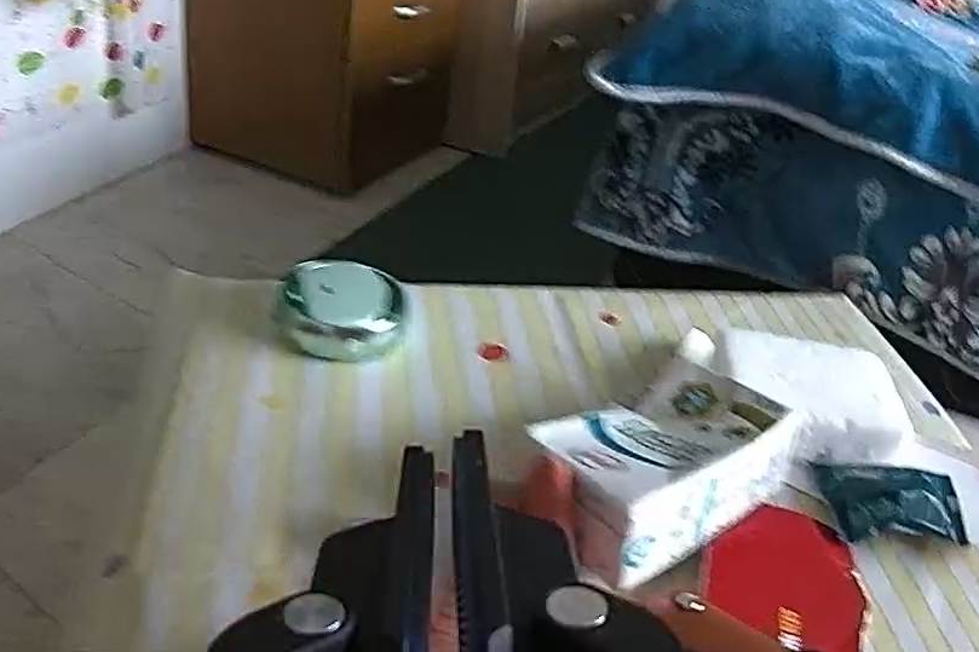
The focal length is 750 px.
Tell me how wide the pale green round tin is. [centimeters] No need to be exact. Write numbers in words.
Seven centimetres.
Is the blue quilt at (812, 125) or is the pale green round tin the farther one from the camera?
The blue quilt.
